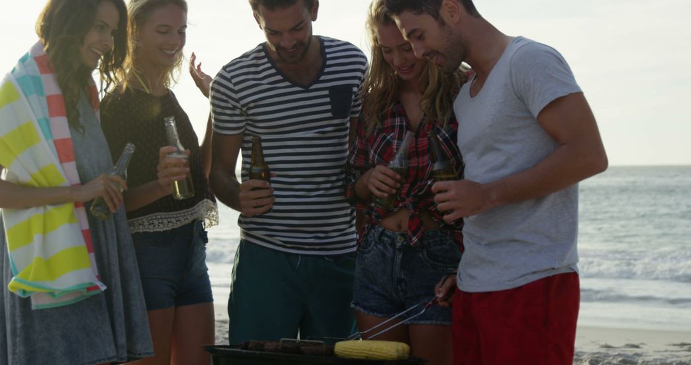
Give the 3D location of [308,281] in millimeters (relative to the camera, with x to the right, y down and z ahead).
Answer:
(-170, 451, 3826)

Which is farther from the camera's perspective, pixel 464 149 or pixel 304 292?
pixel 304 292

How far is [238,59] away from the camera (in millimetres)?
3897

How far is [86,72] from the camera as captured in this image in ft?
11.2

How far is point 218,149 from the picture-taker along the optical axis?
154 inches

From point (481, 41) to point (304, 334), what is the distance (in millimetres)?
1655

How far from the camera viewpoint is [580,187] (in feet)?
102

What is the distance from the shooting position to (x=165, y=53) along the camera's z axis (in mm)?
3827

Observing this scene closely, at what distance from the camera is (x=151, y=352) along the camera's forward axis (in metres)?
3.45

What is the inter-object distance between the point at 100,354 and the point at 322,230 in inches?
44.5

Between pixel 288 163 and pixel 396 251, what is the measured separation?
28.8 inches

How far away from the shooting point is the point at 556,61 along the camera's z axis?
2.80 metres

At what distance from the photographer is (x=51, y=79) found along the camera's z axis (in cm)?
325

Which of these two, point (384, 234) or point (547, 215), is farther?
point (384, 234)

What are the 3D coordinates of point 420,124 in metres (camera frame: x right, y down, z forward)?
(0.31, -0.24, 3.47)

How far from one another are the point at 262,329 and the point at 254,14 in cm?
142

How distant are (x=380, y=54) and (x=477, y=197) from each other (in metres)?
0.97

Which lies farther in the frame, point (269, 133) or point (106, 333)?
point (269, 133)

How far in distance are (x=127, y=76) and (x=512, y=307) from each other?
2.03 metres

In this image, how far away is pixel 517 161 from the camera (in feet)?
9.61

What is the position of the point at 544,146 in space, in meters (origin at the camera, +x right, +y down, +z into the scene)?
(0.68, -0.12, 2.89)
